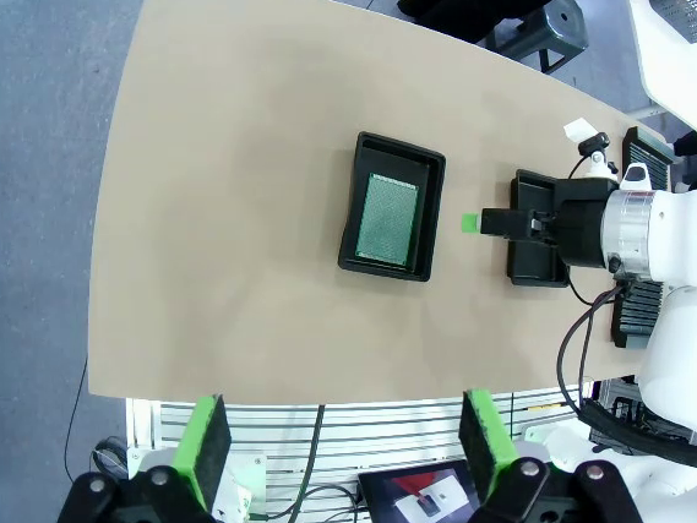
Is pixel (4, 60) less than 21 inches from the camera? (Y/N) N
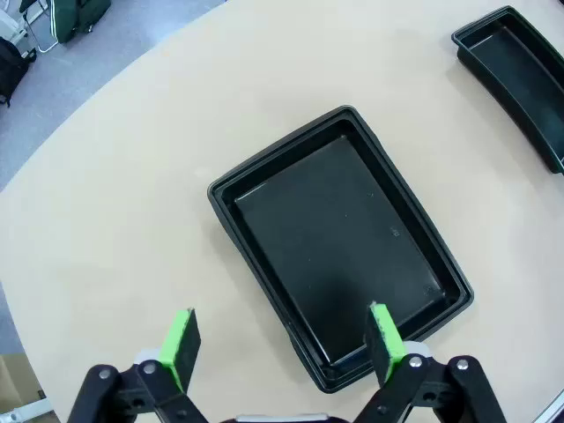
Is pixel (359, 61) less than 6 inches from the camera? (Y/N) N
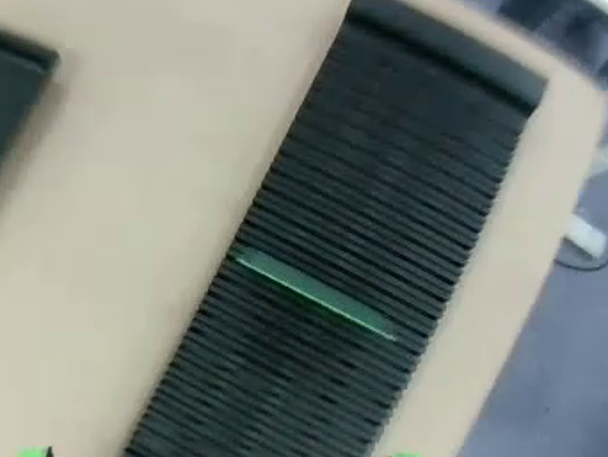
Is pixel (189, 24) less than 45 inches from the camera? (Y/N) Y
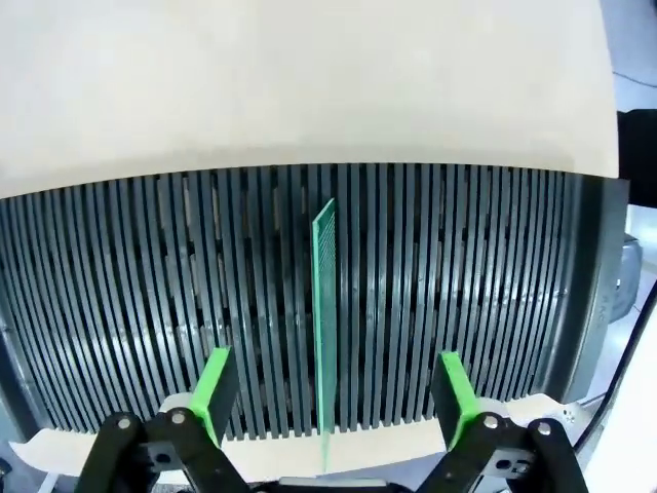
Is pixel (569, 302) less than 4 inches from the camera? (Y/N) N
